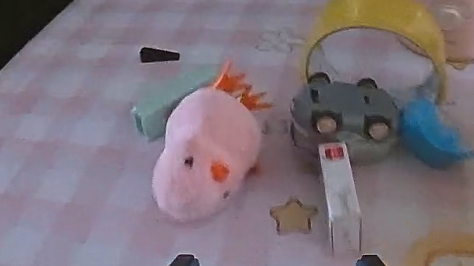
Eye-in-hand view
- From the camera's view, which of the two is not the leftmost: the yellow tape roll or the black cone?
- the yellow tape roll
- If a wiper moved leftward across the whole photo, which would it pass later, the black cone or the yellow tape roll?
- the black cone
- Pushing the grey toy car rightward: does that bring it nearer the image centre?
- no
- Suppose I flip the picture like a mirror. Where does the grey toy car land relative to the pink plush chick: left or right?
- left
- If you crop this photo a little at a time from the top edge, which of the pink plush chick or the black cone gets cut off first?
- the black cone
